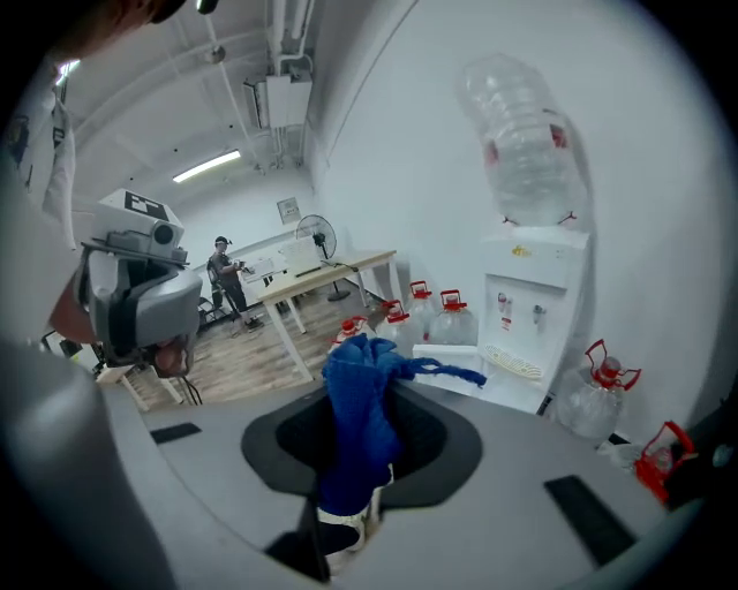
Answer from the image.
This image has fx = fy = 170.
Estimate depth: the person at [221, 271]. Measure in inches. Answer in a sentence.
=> The estimated depth of the person at [221, 271] from the camera is 91.3 in.
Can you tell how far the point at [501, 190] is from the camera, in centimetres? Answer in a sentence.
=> The z-distance from the camera to the point at [501, 190] is 40.1 cm.
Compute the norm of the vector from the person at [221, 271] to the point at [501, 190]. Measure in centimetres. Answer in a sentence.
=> The person at [221, 271] and the point at [501, 190] are 336.5 cm apart.
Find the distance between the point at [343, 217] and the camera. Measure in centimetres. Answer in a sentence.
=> The point at [343, 217] is at a depth of 249.2 cm.
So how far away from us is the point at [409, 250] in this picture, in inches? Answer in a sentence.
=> The estimated depth of the point at [409, 250] from the camera is 53.4 in.
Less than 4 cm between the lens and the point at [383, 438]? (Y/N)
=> N.
